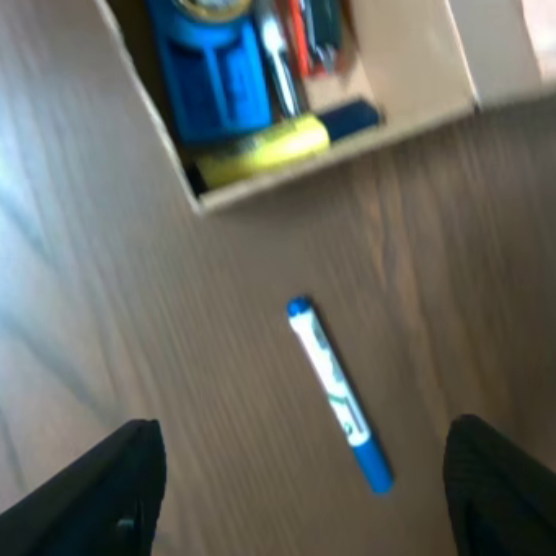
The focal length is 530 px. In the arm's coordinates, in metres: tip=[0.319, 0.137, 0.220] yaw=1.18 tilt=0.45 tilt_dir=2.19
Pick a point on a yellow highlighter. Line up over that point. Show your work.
Yellow highlighter: pixel (302, 136)
Spot straight below the gripper: (205, 299)
Error right in the picture ≈ 0.053 m
Error up in the picture ≈ 0.095 m
Picture right, in the arm's axes = (cos(yaw), sin(yaw)) = (cos(1.18), sin(1.18)) = (0.381, 0.925)
Picture up, in the arm's axes = (-sin(yaw), cos(yaw)) = (-0.925, 0.381)
Move = error right × picture right + error up × picture up = 0.053 × (0.381, 0.925) + 0.095 × (-0.925, 0.381) = (-0.068, 0.085) m
Target = tip + move = (0.319, 0.137) + (-0.068, 0.085) = (0.251, 0.222) m
Distance to move = √((-0.068)² + 0.085²) = 0.109 m
Already lined up (within 0.02 m)? 0.109 ≥ 0.02, so no
